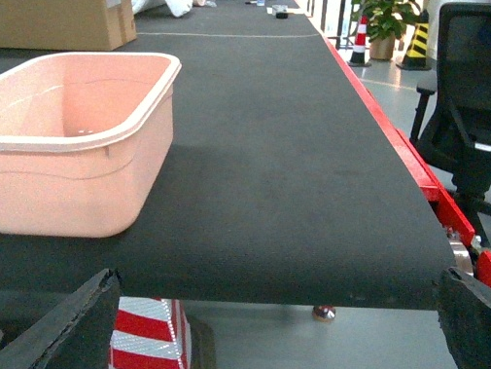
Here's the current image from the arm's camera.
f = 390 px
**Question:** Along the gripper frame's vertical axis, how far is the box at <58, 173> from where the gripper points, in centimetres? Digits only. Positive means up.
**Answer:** -11.4

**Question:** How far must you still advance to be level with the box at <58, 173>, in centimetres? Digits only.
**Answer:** 27.4

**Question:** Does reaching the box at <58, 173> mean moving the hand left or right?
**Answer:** left

